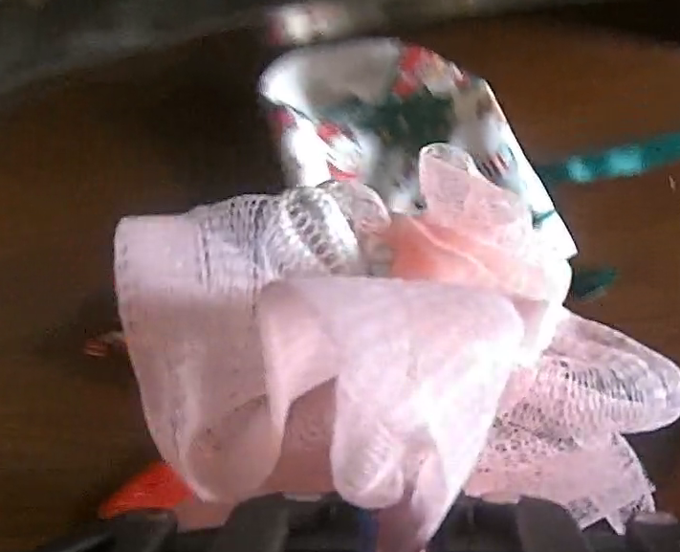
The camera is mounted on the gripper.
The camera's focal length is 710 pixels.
Q1. which one closer to camera, point 113,492 or point 591,484?
A1. Point 591,484 sits closer.

Q2. which one closer to camera, point 213,329 or point 253,84?
A2. Point 213,329 sits closer.

Q3. which one closer to camera, point 319,364 or point 261,528?
A3. Point 261,528 sits closer.

Q4. How far off is point 361,253 from whoever took this picture? Report lengths in centimeters.
A4. It's roughly 13.3 centimeters from the lens.

Q5. Taking depth into account, what's the distance between point 253,84 and point 261,528? Report lengths in centimeters.
A5. About 40.5 centimeters apart.

Q6. Roughly how far is point 113,492 from point 591,484 in the actual scene? Report lengths in centimeters.
A6. It comes to 36.9 centimeters.

Q7. what's the real distance point 213,329 to point 319,364
Report lengths in centimeters.
A7. The distance is about 2.2 centimeters.

